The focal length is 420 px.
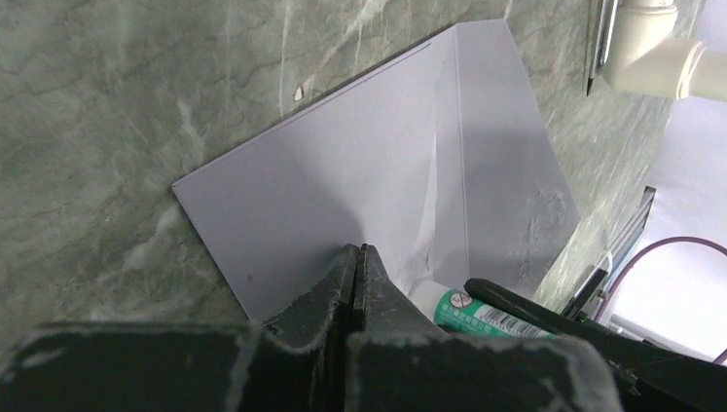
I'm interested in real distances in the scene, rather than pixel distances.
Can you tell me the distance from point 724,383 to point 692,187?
1.832 feet

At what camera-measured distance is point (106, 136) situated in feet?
0.283

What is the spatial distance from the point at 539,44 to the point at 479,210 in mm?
86

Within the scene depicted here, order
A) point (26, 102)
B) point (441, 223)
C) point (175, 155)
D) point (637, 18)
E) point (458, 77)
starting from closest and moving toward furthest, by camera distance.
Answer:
point (26, 102) < point (175, 155) < point (458, 77) < point (441, 223) < point (637, 18)

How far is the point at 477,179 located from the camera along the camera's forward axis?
0.199 m

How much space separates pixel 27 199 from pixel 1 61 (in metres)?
0.025

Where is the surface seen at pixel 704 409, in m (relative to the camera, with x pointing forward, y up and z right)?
(0.132, -0.066, 0.111)

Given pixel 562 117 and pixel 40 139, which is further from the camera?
pixel 562 117

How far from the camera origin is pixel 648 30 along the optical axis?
0.231 meters

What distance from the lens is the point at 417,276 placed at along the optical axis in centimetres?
19.1

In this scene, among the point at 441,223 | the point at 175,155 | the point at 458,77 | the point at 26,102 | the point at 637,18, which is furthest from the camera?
the point at 637,18

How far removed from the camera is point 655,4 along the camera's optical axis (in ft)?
0.744

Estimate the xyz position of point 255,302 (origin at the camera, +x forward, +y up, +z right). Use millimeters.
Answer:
(130, -29, -33)

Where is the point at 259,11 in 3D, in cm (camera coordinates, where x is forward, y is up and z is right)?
(9.9, 4.6, -2.4)

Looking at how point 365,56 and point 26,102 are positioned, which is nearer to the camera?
point 26,102

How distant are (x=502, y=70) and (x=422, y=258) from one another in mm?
90

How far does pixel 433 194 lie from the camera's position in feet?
0.582

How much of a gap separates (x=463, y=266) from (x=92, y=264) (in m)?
0.170

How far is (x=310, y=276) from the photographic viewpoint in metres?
0.143

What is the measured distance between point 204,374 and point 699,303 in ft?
2.705

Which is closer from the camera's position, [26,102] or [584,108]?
[26,102]

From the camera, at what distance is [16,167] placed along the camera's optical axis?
7.8 cm

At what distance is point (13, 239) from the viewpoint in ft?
0.268
